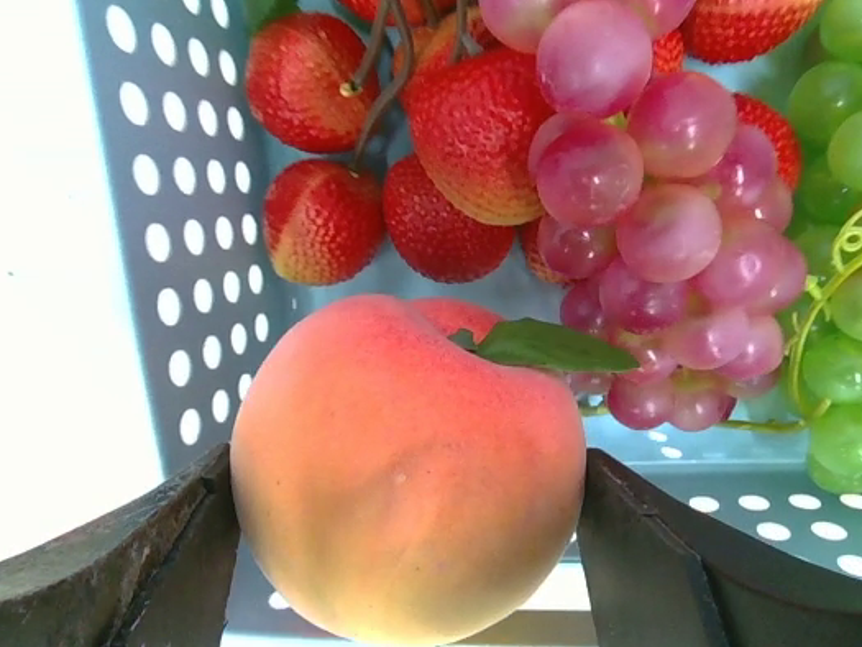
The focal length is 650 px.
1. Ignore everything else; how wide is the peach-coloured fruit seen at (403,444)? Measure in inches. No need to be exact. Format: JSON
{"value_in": 3}
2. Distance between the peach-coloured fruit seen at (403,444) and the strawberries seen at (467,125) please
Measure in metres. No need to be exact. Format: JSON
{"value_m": 0.07}
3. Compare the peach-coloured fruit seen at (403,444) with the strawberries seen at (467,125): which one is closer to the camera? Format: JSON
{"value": "peach-coloured fruit"}
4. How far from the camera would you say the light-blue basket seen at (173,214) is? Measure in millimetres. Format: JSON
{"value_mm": 147}
